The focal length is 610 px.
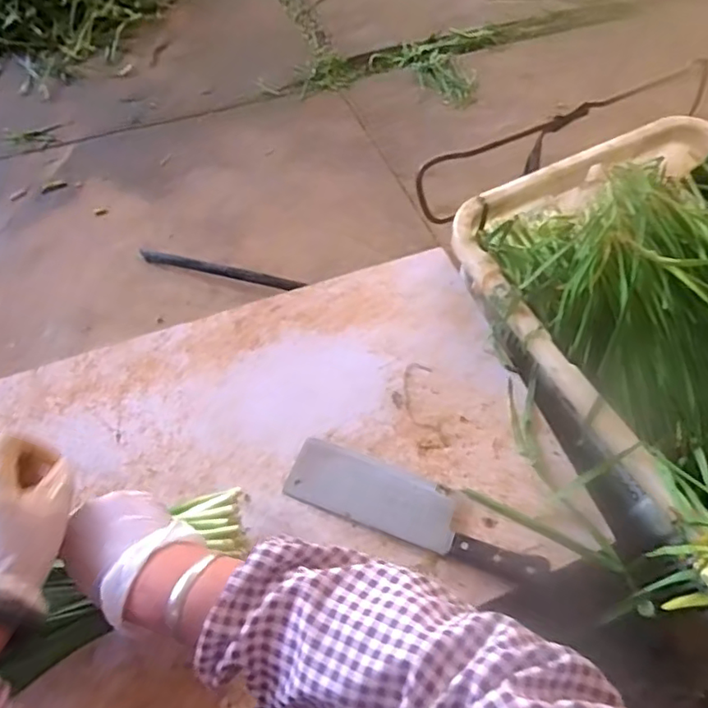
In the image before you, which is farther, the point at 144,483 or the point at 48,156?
the point at 48,156

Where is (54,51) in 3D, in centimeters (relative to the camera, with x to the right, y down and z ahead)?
(-78.8, -79.8, 158.9)

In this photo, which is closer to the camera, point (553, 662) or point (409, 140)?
point (553, 662)

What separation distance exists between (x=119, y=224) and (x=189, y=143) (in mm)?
275

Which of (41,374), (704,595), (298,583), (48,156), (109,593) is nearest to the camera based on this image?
(298,583)

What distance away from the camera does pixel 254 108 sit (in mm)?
1472

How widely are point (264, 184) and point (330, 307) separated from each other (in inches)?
26.27

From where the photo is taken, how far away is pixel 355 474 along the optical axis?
64.5cm

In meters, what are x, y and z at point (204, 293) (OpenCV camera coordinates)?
(-0.290, -0.118, 1.182)

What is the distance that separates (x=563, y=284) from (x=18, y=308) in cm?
94.0

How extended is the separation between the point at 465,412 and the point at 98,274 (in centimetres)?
82.6

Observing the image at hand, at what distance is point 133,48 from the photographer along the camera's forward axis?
1614 mm

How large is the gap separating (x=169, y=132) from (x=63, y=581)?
117.1 cm

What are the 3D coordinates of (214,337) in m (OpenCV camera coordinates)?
(-0.165, -0.021, 0.726)

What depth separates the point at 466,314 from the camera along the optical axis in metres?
0.76

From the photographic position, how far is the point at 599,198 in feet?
2.44

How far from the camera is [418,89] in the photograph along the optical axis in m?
1.49

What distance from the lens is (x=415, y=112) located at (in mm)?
1439

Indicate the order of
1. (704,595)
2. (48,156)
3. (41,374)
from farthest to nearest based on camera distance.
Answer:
(48,156) → (41,374) → (704,595)

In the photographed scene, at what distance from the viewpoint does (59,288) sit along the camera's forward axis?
114.7 centimetres

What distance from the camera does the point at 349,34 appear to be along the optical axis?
165.7cm

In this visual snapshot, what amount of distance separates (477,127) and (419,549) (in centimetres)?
110.7

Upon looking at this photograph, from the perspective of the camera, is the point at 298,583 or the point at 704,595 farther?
the point at 704,595
